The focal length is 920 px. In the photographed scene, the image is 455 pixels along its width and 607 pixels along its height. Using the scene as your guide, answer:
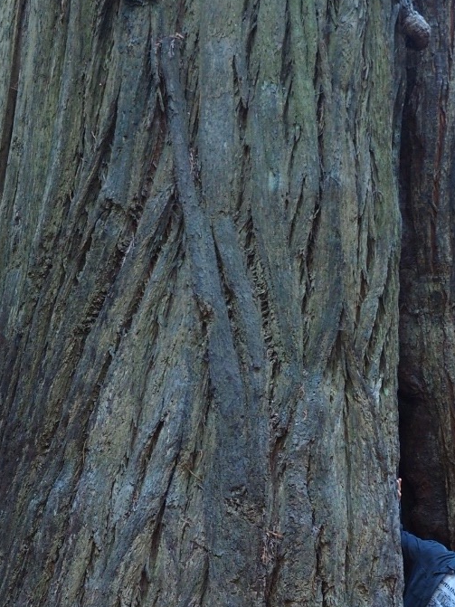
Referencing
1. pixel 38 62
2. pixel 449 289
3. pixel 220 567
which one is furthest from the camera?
pixel 449 289

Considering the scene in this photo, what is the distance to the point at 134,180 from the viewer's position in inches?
135

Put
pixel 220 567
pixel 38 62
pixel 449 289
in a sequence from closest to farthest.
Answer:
pixel 220 567
pixel 38 62
pixel 449 289

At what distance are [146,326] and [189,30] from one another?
1.15 meters

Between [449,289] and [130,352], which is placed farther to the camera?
[449,289]

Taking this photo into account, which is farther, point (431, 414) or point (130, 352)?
point (431, 414)

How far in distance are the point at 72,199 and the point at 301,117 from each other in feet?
3.02

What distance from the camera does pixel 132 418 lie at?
3.23m

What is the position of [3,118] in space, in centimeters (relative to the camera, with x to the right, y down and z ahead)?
(-91, -75, 377)

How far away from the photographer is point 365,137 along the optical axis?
12.1 ft

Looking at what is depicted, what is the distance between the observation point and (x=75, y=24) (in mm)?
3617

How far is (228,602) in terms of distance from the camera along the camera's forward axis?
3.04 meters

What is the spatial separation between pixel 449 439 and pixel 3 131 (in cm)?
246

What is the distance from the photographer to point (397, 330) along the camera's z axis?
12.4ft

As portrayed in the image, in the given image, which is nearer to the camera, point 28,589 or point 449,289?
point 28,589

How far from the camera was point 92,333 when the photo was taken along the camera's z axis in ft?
11.0

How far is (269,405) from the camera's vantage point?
3238mm

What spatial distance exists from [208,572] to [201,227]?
3.97 ft

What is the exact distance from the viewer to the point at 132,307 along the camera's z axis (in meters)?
3.34

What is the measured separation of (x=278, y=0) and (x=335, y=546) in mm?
2051

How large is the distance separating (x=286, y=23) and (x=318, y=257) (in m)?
0.92

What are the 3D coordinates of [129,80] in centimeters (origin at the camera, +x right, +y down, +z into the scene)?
(-37, -85, 350)

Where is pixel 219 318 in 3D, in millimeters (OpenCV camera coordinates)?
(-28, 55, 3268)
